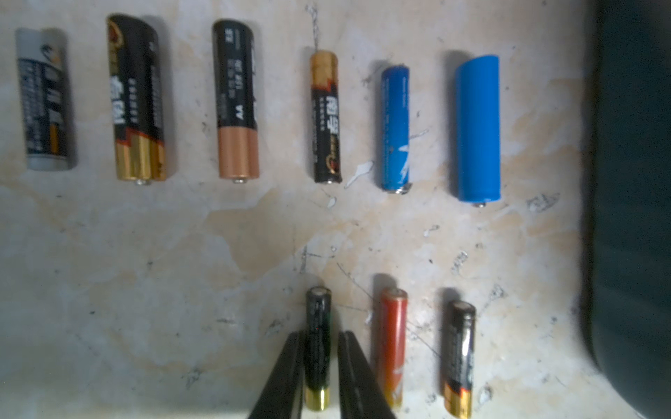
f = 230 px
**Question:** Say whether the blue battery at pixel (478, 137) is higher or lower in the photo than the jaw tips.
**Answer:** higher

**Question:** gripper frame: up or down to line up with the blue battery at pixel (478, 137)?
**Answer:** up

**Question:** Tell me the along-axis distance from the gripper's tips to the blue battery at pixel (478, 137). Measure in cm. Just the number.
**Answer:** 2.5

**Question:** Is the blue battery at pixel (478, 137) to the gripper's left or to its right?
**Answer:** right

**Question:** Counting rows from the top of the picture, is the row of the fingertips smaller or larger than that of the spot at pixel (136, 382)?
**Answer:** smaller

